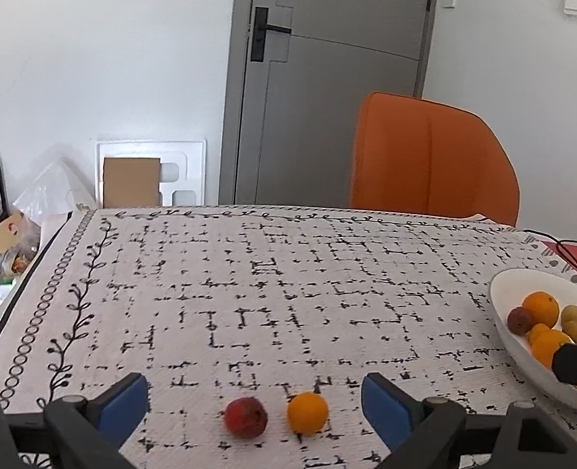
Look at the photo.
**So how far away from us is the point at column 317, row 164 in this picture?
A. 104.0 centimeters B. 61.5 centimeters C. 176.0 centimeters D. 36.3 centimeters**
C. 176.0 centimeters

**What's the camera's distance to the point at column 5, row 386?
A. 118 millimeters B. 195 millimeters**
B. 195 millimeters

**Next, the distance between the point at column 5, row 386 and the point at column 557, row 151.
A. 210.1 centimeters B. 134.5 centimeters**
B. 134.5 centimeters

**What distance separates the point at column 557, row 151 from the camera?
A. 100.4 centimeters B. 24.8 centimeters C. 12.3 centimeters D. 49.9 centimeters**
A. 100.4 centimeters

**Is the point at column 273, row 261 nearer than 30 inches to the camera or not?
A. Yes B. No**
A. Yes

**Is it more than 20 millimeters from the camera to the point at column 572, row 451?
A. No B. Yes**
B. Yes

